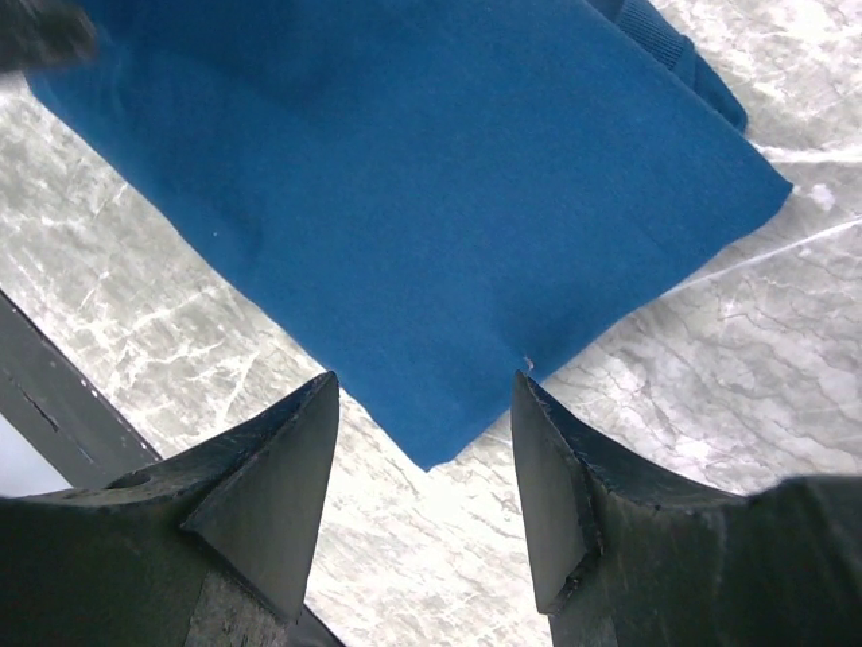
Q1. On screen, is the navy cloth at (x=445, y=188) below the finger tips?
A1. no

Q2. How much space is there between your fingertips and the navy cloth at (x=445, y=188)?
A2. 0.076 m

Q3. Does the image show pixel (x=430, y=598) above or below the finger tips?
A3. below

